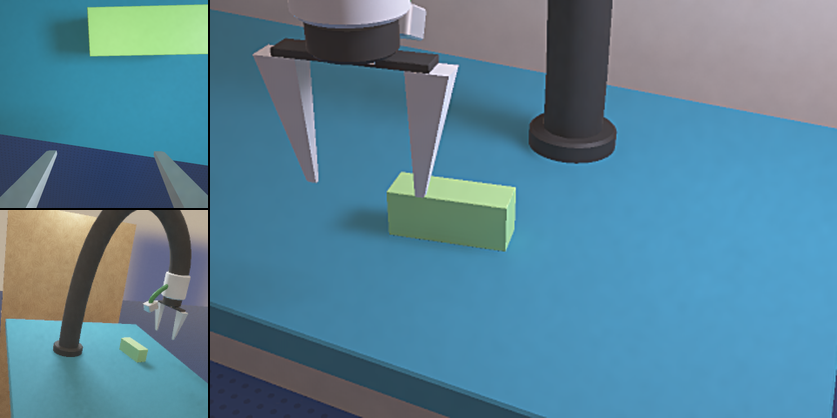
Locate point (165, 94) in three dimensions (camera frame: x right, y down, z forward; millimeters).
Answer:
(77, -11, 174)

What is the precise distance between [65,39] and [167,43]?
0.100 metres

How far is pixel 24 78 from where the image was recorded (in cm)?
16.6

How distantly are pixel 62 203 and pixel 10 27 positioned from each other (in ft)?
6.860

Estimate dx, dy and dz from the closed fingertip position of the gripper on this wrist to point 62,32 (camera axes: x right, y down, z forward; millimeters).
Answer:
(-45, -111, 42)

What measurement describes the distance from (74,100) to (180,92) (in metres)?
0.134

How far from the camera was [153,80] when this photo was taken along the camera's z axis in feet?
0.546

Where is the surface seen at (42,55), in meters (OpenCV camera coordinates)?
(-0.069, -0.054, 0.156)

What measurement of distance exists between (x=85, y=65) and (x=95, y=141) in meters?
0.107

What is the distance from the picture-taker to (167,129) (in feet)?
0.635

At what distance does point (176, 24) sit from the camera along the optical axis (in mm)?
107

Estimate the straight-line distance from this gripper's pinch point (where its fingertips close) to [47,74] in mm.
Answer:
114

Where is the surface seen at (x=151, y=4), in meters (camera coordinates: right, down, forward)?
(0.046, -0.097, 0.137)

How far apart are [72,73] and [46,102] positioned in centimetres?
5.3

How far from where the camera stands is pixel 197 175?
152.9 cm

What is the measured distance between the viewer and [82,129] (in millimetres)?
194

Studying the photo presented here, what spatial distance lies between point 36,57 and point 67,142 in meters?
0.121

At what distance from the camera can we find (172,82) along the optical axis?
0.168 metres

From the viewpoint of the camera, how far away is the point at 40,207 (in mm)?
1759

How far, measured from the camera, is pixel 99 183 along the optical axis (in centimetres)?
158.4
